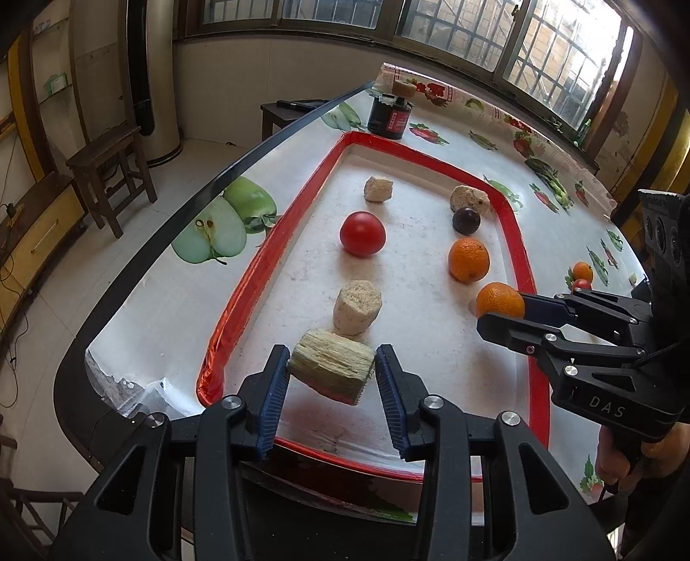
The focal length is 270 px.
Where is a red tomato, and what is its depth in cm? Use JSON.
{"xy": [362, 232], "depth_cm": 17.8}
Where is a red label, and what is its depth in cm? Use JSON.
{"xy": [399, 118], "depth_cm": 32.0}
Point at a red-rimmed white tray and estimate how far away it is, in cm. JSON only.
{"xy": [286, 293], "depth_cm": 16.8}
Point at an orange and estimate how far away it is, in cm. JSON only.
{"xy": [468, 256], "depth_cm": 18.2}
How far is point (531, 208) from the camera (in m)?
0.331
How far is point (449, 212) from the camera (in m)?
0.255
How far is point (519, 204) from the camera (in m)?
0.325
